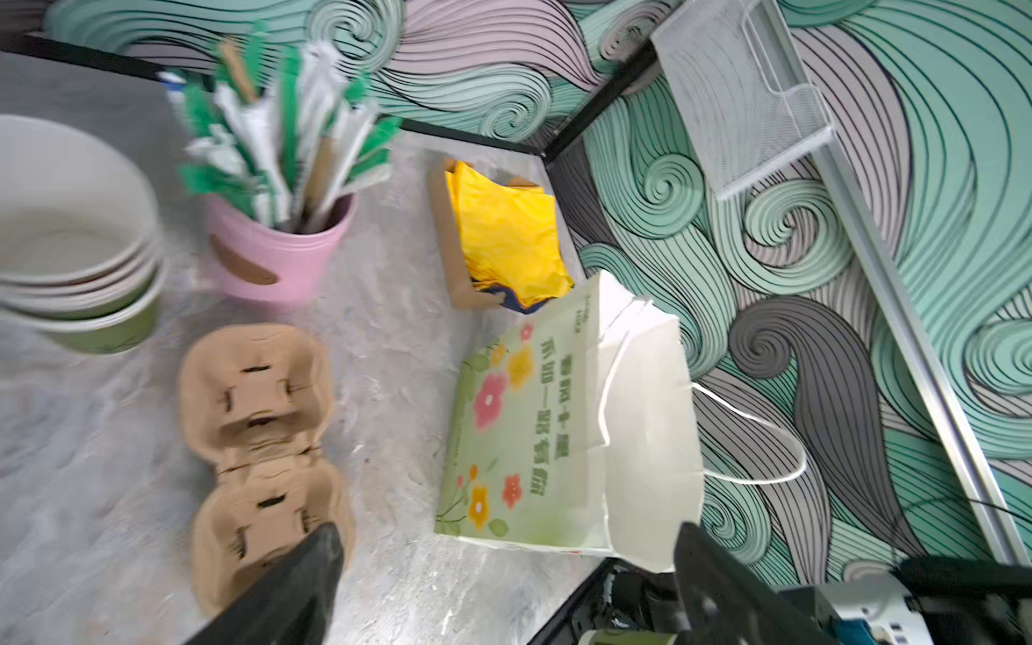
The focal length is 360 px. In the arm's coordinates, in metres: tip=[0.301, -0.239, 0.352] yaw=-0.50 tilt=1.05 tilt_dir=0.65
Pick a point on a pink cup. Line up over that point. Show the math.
Pink cup: at (266, 265)
Spot straight below the gripper: (293, 526)
Error right in the picture ≈ -0.076 m
Error up in the picture ≈ 0.184 m
Picture right, in the arm's axes = (cos(yaw), sin(yaw)) = (cos(-0.50), sin(-0.50)) = (0.878, -0.479)
Picture up, in the arm's axes = (-sin(yaw), cos(yaw)) = (0.479, 0.878)
Move = error right × picture right + error up × picture up = -0.076 × (0.878, -0.479) + 0.184 × (0.479, 0.878) = (0.021, 0.198) m
Target = tip + move = (0.301, -0.239) + (0.021, 0.198) = (0.322, -0.041) m
Length of the move = √(0.021² + 0.198²) = 0.199 m
Already lined up (within 0.02 m)? 0.199 ≥ 0.02, so no
